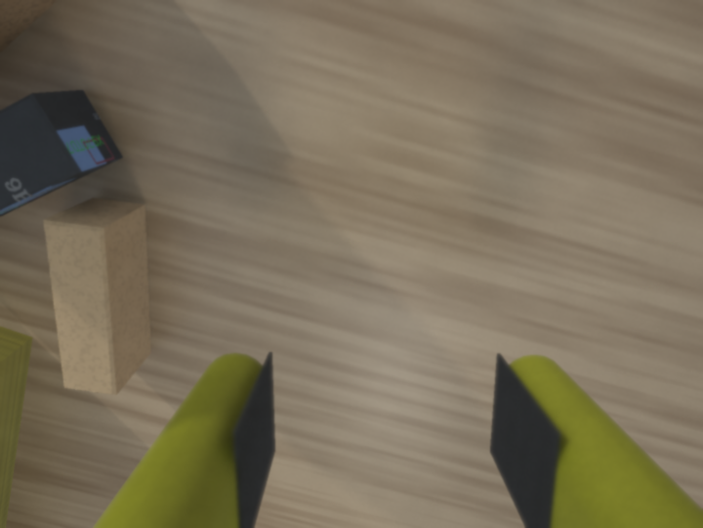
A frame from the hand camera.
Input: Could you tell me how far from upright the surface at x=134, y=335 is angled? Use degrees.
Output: 0 deg
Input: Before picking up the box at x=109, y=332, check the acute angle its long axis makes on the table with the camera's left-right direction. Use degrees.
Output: 83 deg
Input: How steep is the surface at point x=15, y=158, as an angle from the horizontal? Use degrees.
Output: 0 deg
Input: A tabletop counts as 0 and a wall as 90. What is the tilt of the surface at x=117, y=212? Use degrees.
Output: 90 deg
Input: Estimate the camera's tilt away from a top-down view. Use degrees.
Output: 22 deg
